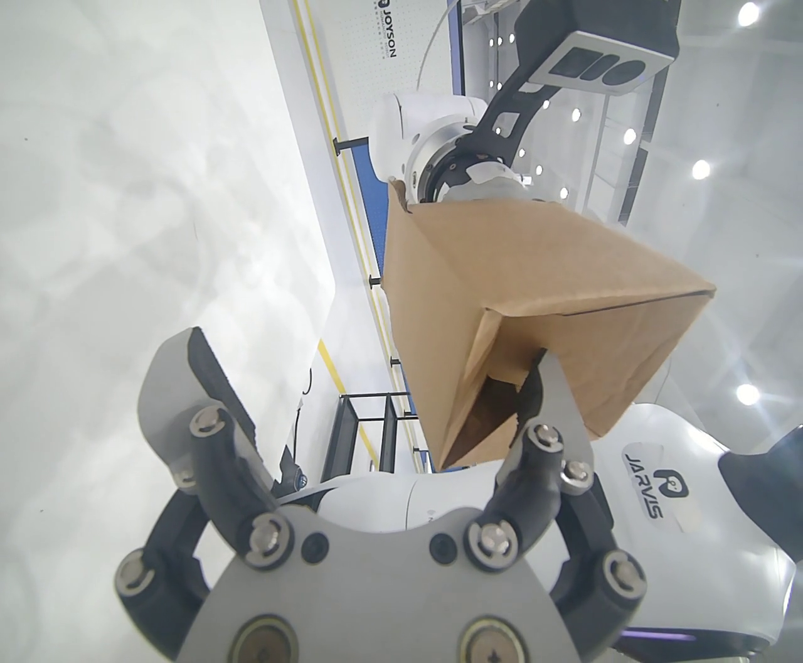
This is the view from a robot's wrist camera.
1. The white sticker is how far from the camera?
Around 0.289 m
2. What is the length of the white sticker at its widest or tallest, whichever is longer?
Around 0.097 m
